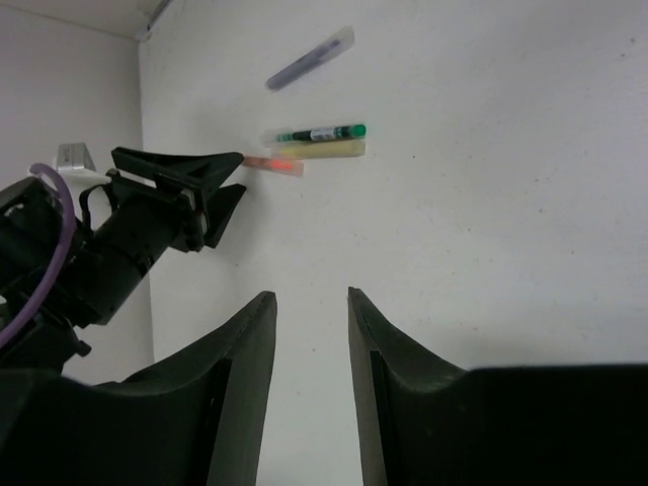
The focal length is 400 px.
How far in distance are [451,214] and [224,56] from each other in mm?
365

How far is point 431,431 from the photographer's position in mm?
44

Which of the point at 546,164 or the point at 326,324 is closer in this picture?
the point at 546,164

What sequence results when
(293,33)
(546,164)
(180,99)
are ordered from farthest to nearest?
(180,99) → (293,33) → (546,164)

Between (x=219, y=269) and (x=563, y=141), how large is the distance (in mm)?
411

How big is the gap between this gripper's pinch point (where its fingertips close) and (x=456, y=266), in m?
0.15

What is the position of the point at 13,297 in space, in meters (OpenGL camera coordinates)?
(-0.222, -0.036, -0.282)

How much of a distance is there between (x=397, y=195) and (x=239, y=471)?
0.792 ft

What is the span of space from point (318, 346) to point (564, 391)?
0.35 m

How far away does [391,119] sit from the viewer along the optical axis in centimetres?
29.9

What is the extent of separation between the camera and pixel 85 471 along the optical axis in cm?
3.8

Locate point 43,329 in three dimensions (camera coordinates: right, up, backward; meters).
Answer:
(-0.206, -0.061, -0.288)

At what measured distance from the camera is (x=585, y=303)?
0.687ft

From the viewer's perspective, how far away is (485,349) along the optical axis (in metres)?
0.25

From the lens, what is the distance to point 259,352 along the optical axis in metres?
0.11

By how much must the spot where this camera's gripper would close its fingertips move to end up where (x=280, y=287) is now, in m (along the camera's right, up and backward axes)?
(-0.041, -0.023, -0.266)

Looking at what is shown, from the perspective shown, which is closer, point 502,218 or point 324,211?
point 502,218

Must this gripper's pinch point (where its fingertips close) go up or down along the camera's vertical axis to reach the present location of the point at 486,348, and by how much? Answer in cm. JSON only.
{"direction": "down", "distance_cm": 4.6}

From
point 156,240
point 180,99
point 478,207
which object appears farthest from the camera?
point 180,99

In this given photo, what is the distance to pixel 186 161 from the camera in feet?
1.28

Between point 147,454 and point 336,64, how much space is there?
1.125 ft

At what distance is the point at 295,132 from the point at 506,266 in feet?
0.74

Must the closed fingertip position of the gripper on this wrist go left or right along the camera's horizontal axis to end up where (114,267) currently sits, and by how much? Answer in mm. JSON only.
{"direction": "left", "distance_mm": 168}

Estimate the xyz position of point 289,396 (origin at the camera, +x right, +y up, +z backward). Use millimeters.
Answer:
(-38, -156, -413)

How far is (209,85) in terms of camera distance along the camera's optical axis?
20.26 inches

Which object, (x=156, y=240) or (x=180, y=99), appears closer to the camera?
(x=156, y=240)

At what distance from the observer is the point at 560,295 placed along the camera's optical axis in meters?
0.22
